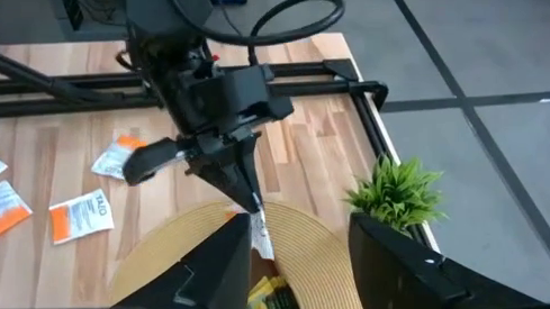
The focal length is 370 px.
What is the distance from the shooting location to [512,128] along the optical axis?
1.953m

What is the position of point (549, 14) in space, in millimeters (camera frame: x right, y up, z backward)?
(1976, 1010, -2659)

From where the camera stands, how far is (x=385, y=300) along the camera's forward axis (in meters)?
0.086

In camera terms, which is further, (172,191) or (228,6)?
(228,6)

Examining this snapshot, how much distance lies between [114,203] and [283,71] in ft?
1.318

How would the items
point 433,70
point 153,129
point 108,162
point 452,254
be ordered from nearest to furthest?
point 108,162 < point 153,129 < point 452,254 < point 433,70

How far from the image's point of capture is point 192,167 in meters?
0.357

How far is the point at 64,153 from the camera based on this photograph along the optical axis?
23.28 inches

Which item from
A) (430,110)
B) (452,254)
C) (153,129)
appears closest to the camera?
(153,129)

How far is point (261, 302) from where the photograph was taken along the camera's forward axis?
1.376 feet

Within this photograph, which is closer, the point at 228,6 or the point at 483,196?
the point at 483,196

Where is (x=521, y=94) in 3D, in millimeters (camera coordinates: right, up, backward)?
(1422, 343, -2115)

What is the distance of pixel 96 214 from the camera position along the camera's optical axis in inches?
21.05

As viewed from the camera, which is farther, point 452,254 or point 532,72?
point 532,72

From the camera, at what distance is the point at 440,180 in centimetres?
169.8

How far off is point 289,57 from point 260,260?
470mm

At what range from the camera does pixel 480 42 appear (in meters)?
2.369

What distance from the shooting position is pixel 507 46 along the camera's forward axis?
2.378 meters

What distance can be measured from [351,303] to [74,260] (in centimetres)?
38.8

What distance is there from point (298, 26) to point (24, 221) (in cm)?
198.9

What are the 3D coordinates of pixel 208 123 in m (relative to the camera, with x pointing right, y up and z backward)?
(-0.061, 0.029, -0.337)

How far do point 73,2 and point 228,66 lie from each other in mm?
1244

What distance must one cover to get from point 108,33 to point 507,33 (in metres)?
2.456
